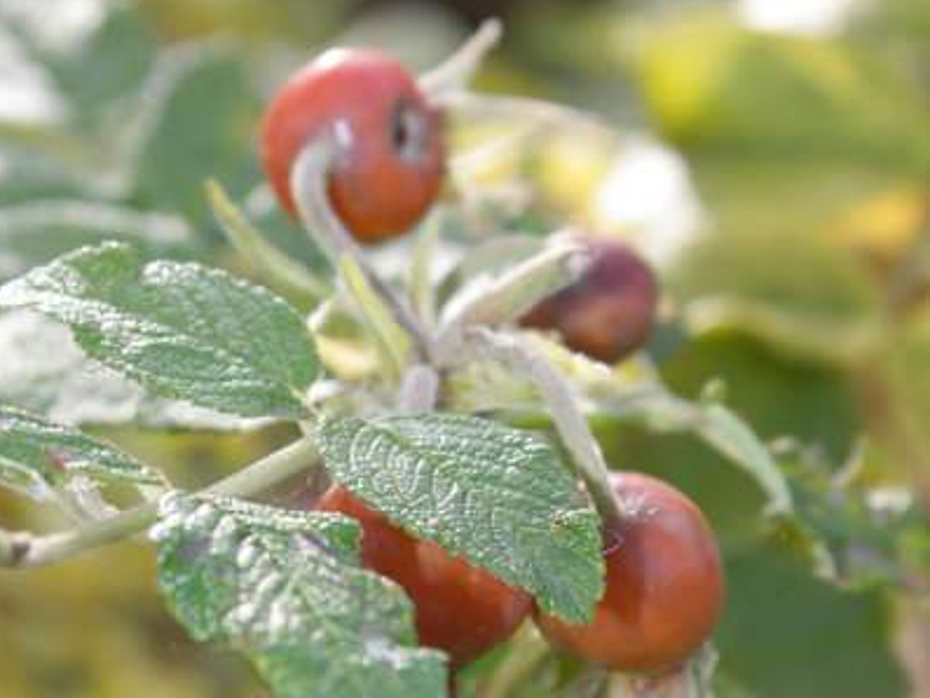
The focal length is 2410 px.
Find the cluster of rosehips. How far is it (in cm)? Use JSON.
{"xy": [579, 312], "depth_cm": 24.9}
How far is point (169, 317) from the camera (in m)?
0.212
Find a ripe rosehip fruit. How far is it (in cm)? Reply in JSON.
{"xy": [436, 584], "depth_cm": 20.9}
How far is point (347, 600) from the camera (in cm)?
19.3
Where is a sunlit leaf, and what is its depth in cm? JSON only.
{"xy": [12, 36], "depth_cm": 34.7}
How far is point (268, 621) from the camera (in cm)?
19.0
